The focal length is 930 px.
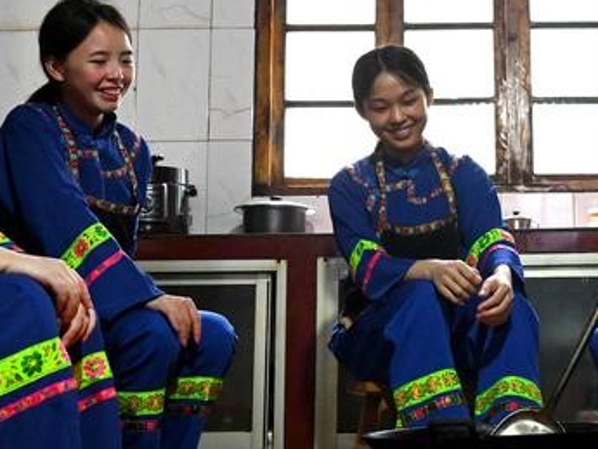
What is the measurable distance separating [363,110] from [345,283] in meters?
0.54

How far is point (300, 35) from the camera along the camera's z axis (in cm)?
444

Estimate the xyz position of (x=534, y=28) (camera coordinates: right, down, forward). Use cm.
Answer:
(109, -91, 425)

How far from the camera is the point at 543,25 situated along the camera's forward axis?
424cm

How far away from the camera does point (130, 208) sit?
2.53 meters

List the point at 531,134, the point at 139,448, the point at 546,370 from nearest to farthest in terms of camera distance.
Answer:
the point at 139,448 → the point at 546,370 → the point at 531,134

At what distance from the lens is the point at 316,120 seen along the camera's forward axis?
436 cm

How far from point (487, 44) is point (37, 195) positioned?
2.60 meters

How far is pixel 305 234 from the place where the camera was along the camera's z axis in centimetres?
352

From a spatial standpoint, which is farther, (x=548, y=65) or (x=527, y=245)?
(x=548, y=65)

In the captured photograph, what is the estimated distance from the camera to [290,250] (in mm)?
3525

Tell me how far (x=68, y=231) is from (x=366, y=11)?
254 cm

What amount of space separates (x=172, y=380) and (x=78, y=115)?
2.30ft

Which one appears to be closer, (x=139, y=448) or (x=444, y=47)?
(x=139, y=448)

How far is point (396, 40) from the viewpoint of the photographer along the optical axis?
4.35 m

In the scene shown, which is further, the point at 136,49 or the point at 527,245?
the point at 136,49

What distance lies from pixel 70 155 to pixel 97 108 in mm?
136

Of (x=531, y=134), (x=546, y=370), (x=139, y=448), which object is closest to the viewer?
(x=139, y=448)

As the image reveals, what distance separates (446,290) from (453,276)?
38 mm

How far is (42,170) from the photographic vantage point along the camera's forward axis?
2.28 m

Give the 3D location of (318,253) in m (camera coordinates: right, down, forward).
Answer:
(0.08, 0.11, 3.49)

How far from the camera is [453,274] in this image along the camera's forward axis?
2.22 meters

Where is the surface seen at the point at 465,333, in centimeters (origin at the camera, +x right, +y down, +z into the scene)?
(42, 27, 231)
